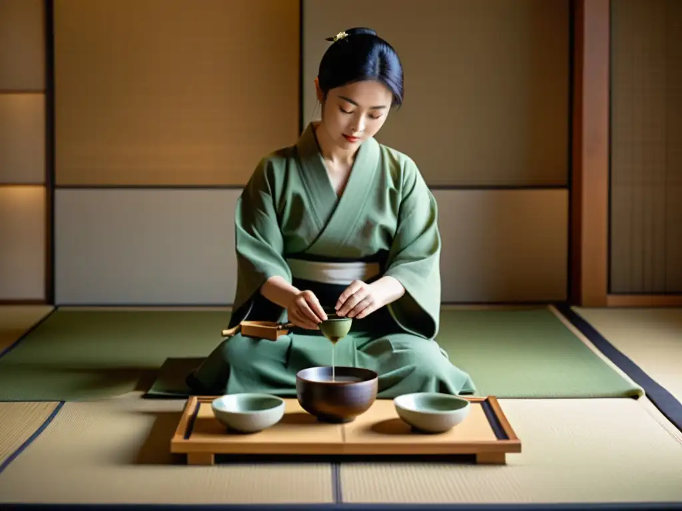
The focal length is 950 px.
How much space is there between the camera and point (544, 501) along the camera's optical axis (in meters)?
2.18

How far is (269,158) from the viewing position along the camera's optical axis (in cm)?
329

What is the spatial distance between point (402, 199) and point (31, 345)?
72.8 inches

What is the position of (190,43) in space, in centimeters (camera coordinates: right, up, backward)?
(-81, 113, -507)

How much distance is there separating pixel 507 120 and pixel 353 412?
117 inches

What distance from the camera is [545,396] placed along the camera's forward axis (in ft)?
10.6

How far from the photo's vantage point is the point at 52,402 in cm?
310

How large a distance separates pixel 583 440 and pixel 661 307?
256 centimetres

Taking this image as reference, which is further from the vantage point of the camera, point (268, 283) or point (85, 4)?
point (85, 4)

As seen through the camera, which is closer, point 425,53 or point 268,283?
point 268,283

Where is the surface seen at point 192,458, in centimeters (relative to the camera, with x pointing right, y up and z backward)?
(-38, -52, -244)

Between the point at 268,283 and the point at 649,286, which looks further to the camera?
the point at 649,286

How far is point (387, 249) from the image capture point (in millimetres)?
3279

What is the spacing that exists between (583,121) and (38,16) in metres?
2.95

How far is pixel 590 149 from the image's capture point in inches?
197

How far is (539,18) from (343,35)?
2.41m

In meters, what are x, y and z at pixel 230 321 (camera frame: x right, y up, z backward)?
(-0.38, -0.23, -3.24)

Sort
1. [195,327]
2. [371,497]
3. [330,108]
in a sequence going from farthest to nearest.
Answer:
[195,327] → [330,108] → [371,497]

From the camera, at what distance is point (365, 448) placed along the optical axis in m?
2.43

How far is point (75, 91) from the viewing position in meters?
5.08

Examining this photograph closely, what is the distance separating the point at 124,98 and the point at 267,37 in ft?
2.75

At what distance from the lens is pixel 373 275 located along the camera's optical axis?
3.28 metres

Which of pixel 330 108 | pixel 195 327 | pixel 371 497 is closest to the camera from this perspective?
pixel 371 497
